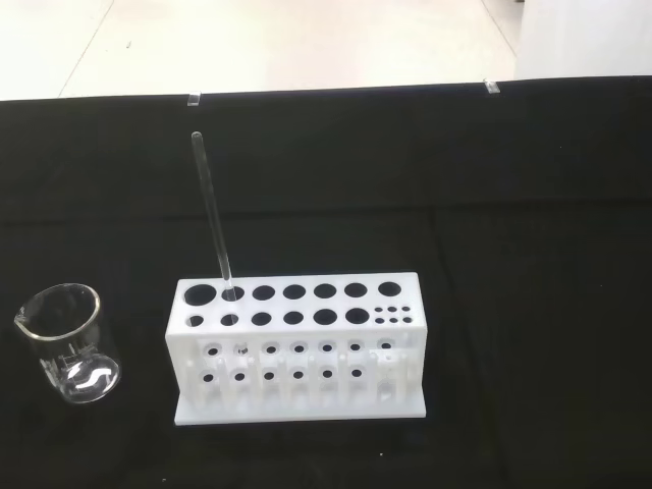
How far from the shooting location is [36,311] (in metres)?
0.567

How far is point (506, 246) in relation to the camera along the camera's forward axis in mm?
759

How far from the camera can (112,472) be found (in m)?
0.538

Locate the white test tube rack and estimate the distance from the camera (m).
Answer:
[296, 345], 0.554 m

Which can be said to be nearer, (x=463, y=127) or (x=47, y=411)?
(x=47, y=411)

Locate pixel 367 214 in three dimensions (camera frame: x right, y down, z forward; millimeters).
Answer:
(49, -40, 806)

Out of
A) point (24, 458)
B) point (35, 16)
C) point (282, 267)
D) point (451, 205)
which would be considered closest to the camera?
point (24, 458)

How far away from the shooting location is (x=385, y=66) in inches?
103.21

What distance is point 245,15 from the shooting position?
9.957 feet

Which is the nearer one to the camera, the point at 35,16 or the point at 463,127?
the point at 463,127

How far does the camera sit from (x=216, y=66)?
261.4cm

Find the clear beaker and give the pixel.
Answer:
(68, 343)

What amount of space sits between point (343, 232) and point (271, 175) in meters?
0.162

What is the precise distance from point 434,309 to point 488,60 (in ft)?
7.362

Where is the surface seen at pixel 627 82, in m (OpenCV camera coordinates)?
(0.512, -0.281, 1.080)

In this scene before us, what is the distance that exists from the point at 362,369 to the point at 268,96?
2.040 ft

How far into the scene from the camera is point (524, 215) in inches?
31.63

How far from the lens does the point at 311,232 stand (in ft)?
2.554

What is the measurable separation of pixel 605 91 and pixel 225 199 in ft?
2.205
